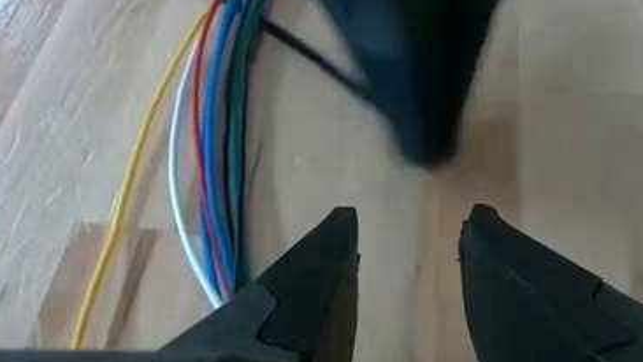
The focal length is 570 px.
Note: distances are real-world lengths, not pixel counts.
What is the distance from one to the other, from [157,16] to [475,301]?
17.5 centimetres

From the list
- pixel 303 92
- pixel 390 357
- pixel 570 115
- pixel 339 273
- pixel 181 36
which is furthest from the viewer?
pixel 181 36

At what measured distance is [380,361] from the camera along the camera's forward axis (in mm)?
148

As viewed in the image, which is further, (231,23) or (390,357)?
(231,23)

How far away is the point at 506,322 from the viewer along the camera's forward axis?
80 mm

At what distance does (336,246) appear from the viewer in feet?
0.28

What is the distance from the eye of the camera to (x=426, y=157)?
0.538 feet

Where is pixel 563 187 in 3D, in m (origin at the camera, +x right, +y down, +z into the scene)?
(0.070, 0.002, 0.161)

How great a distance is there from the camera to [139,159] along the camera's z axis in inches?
7.47

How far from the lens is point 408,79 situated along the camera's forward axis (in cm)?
14.6

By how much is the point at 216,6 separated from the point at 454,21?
10.3 cm

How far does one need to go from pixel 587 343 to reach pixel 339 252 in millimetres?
36

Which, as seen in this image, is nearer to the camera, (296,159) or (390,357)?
(390,357)

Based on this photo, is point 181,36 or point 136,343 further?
point 181,36

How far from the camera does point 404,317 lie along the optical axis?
0.15 meters

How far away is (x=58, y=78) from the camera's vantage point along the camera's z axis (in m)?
0.21

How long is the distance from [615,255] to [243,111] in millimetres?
121

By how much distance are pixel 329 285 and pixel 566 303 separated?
0.03m

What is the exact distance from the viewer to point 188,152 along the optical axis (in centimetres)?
18.8

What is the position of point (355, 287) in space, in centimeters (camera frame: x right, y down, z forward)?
(0.6, 1.7, 9.3)

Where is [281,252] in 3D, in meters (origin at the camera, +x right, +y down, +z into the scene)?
(-0.011, 0.020, 0.166)

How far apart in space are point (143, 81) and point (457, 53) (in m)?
0.12

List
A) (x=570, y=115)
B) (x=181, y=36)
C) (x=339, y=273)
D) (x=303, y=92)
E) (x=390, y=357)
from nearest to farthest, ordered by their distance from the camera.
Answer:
(x=339, y=273), (x=390, y=357), (x=570, y=115), (x=303, y=92), (x=181, y=36)
